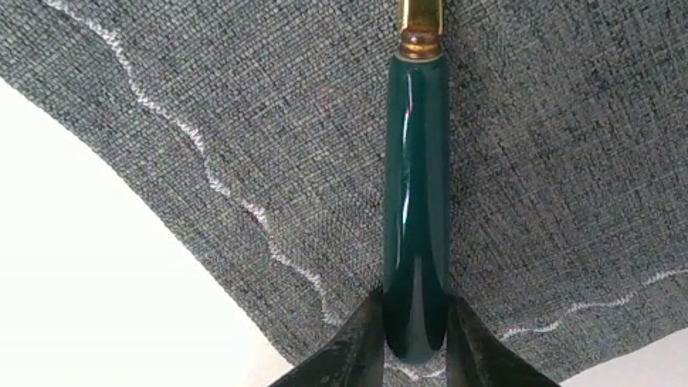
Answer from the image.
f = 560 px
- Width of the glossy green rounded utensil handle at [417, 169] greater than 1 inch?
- nope
